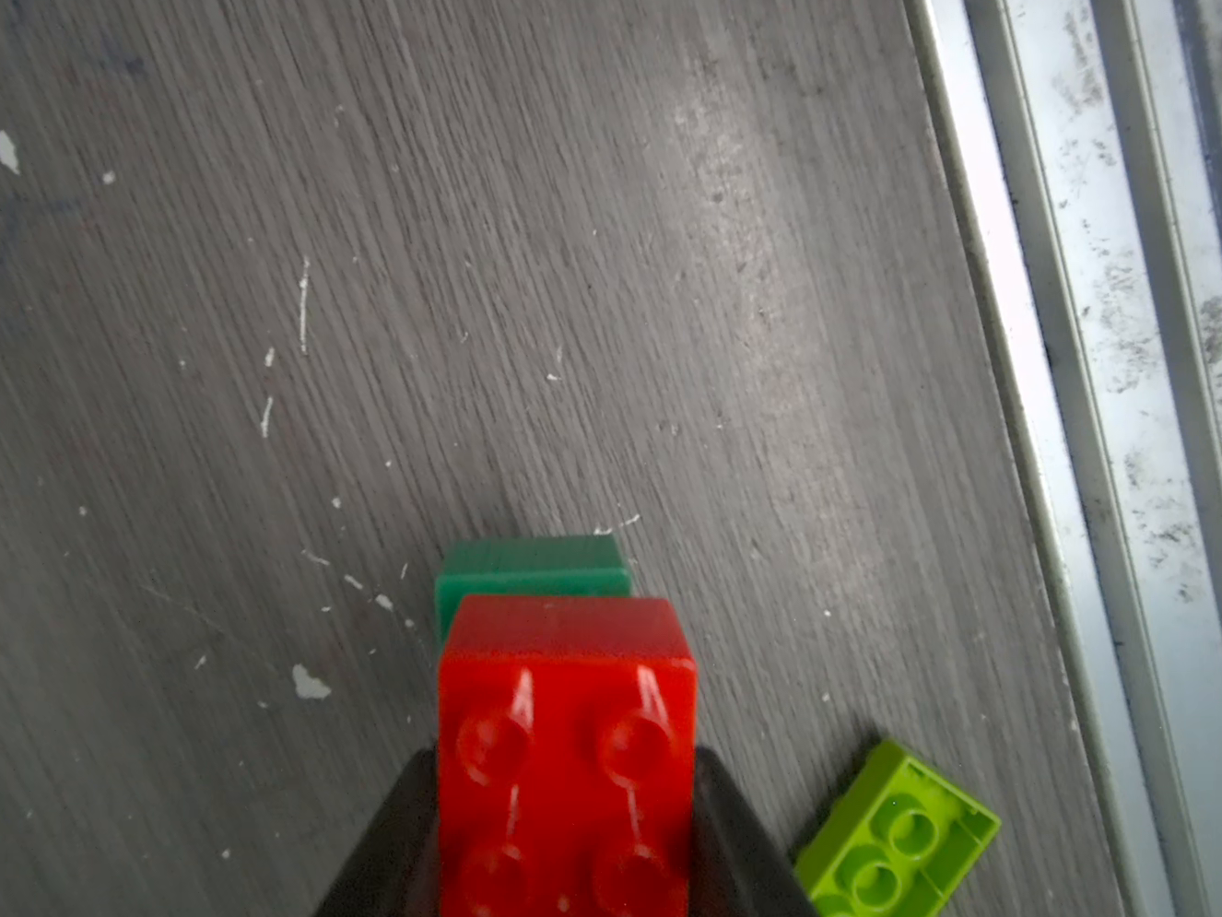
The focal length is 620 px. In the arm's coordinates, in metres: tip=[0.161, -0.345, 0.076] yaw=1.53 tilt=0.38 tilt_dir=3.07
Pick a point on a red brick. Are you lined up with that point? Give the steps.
Red brick: at (566, 862)
Going straight down, the gripper lands at: (552, 787)
Offset right in the picture ≈ 0.001 m
Offset up in the picture ≈ 0.007 m, after correcting for the viewing angle (in raw pixels, the point is below the landing spot)
Picture right, in the arm's axes = (cos(yaw), sin(yaw)) = (cos(1.53), sin(1.53)) = (0.041, 0.999)
Picture up, in the arm's axes = (-sin(yaw), cos(yaw)) = (-0.999, 0.041)
Move = offset right * picture right + offset up * picture up = 0.001 * (0.041, 0.999) + 0.007 * (-0.999, 0.041) = (-0.007, 0.001) m
New position = tip + move = (0.161, -0.345) + (-0.007, 0.001) = (0.154, -0.344) m
Length of the move = sqrt((-0.007)^2 + 0.001^2) = 0.007 m
Lined up (within 0.02 m)? 0.007 < 0.02, so yes
